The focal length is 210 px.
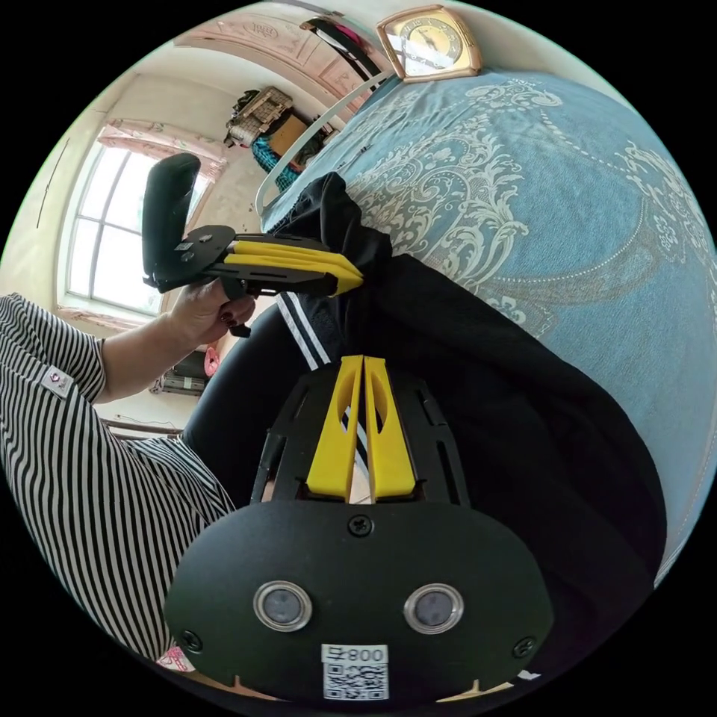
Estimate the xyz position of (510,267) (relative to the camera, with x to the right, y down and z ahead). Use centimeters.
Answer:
(15.5, -10.2, 17.2)

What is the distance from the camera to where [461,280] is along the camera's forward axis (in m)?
0.205

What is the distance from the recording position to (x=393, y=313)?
21.5cm

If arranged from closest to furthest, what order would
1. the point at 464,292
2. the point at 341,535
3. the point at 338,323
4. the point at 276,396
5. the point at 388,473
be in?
the point at 341,535 < the point at 388,473 < the point at 464,292 < the point at 338,323 < the point at 276,396

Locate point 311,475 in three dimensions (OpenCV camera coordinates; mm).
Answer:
(-16, 36, 61)

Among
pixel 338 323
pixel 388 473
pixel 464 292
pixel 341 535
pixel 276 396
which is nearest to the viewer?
pixel 341 535

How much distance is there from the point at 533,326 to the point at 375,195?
36.3 cm

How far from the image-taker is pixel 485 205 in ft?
0.638

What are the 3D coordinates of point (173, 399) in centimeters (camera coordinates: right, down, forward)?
(-351.7, 65.6, 296.4)

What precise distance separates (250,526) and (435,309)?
0.205m

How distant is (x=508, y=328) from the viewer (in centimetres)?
15.3

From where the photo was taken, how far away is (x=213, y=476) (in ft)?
0.976

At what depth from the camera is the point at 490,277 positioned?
185 mm

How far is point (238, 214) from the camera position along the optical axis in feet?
7.550

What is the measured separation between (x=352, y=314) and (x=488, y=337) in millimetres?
146

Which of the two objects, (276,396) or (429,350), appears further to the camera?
(276,396)

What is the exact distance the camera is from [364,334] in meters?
0.240

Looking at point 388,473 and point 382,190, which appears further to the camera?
point 382,190

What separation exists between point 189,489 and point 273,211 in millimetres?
966

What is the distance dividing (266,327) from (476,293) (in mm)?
362

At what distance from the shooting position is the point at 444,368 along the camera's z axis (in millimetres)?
186

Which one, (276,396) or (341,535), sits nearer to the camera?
(341,535)

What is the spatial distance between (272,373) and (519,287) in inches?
15.50
